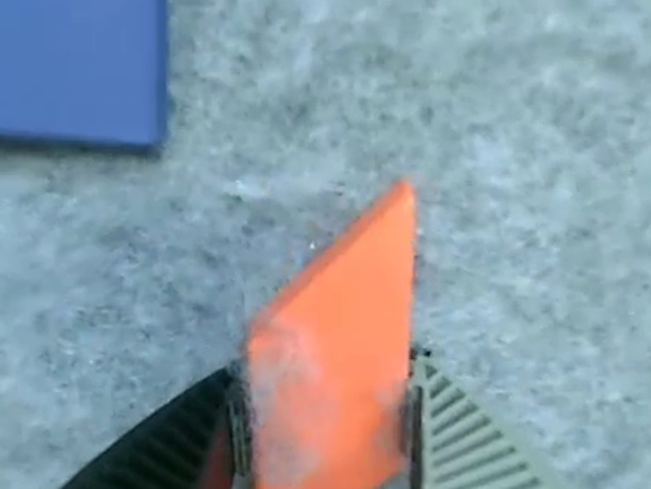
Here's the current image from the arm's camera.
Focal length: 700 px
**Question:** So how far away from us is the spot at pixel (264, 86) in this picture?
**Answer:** About 10.1 centimeters

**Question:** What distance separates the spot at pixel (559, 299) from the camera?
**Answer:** About 11.5 centimeters

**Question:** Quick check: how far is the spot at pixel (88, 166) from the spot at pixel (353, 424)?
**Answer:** About 5.7 centimeters

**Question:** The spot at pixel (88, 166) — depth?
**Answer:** About 10.4 centimeters

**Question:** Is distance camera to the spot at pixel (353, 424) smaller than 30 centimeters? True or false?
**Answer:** True

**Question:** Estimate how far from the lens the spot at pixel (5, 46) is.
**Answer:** About 9.0 centimeters

